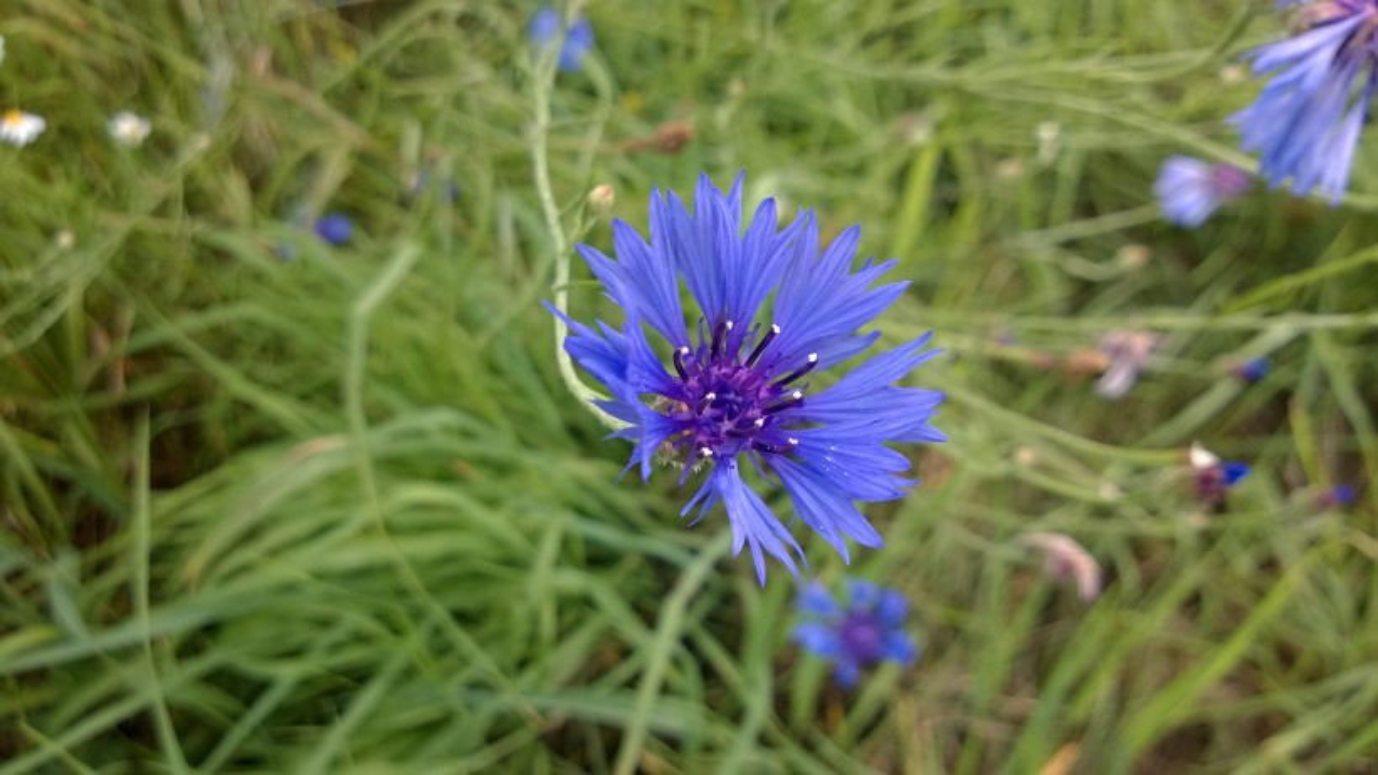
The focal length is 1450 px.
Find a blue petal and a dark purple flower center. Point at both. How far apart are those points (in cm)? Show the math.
Blue petal: at (825, 298), depth ~ 15.7 cm
Dark purple flower center: at (731, 397), depth ~ 16.2 cm
Gap across the image ~ 1.5 cm
Depth gap = 16.2 - 15.7 = 0.5 cm
Distance = sqrt(gap across the image**2 + depth gap**2) = sqrt(1.5**2 + 0.5**2) = 1.6 cm
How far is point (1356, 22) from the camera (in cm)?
19.0
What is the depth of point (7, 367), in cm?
22.4
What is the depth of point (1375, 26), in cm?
19.0
